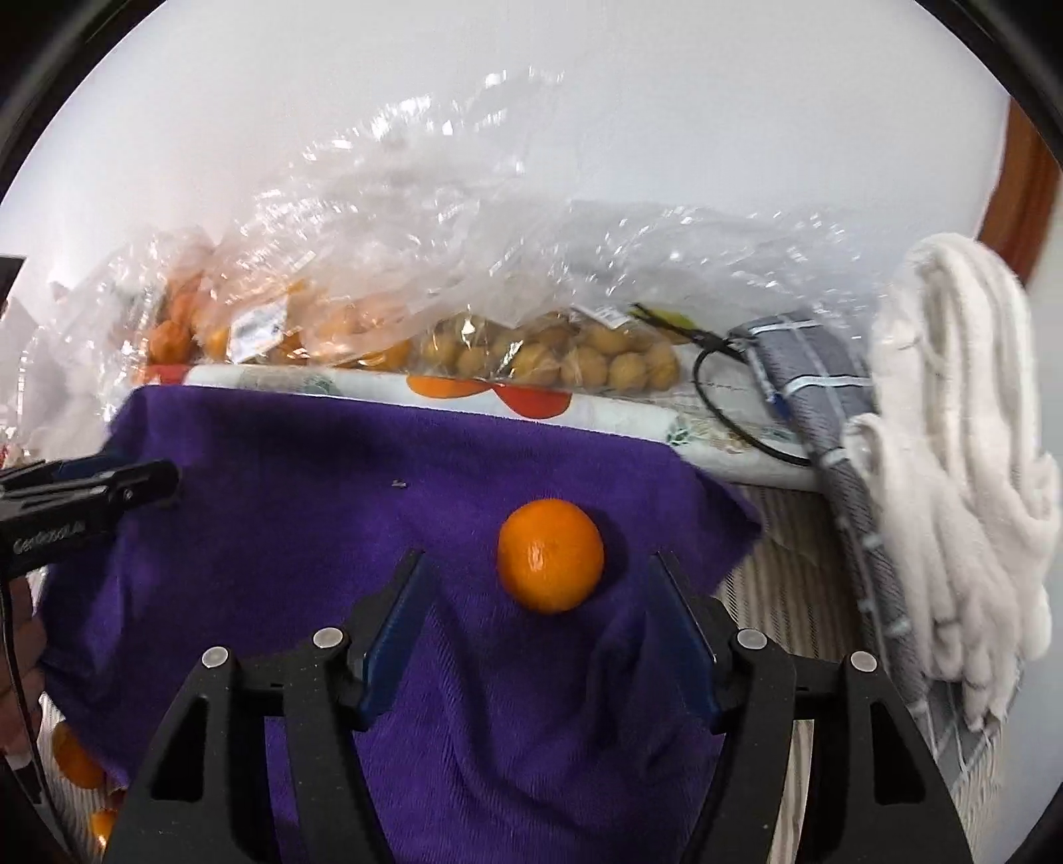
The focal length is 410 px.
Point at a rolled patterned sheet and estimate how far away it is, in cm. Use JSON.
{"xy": [598, 409], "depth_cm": 19.2}
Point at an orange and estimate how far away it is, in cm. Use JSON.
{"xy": [550, 555], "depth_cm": 13.4}
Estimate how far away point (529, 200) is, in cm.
19.0
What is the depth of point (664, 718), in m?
0.11
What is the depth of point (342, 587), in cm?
15.3
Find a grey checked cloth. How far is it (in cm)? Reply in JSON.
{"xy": [811, 393], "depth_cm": 17.3}
